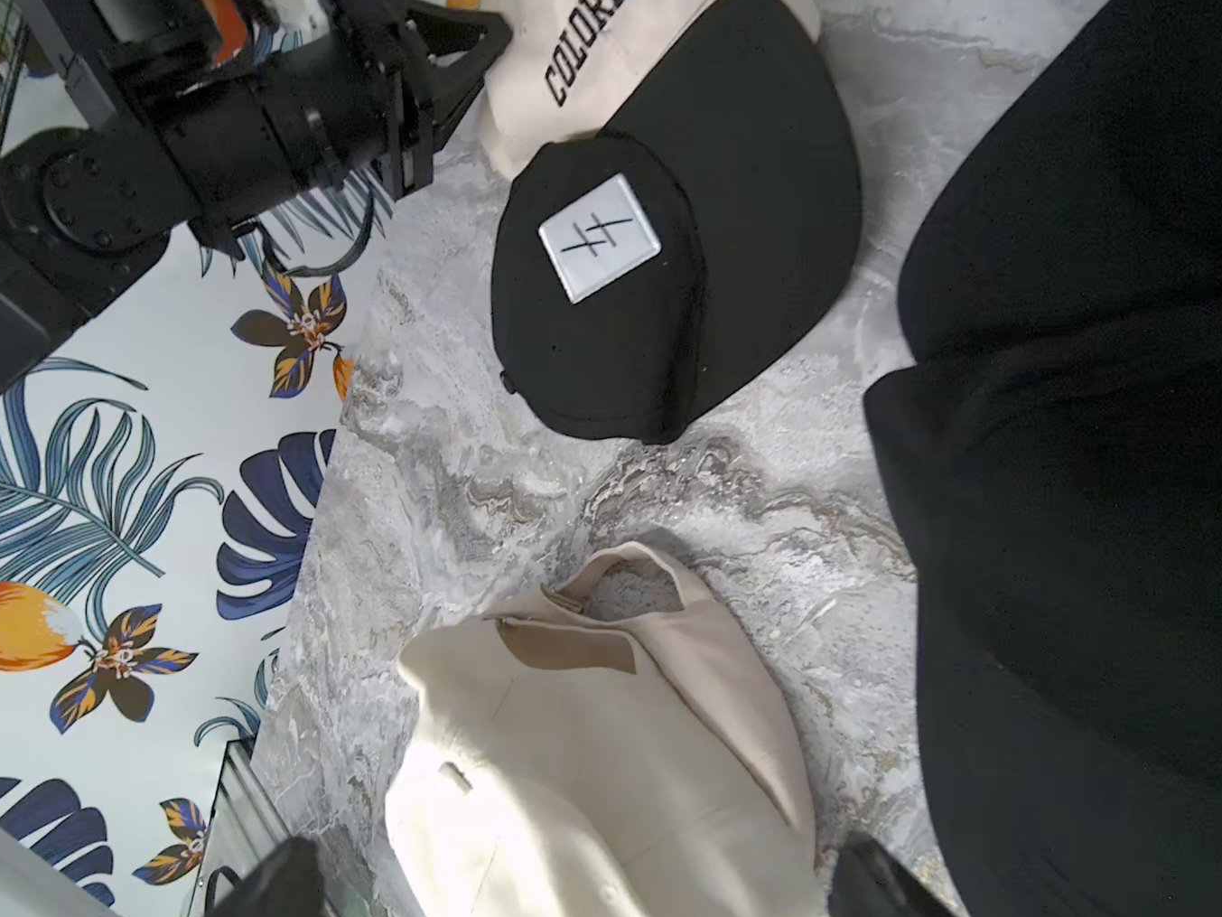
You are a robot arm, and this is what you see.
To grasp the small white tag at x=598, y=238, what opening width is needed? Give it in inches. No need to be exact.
2 in
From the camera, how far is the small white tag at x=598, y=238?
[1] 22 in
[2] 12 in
[2] 12 in
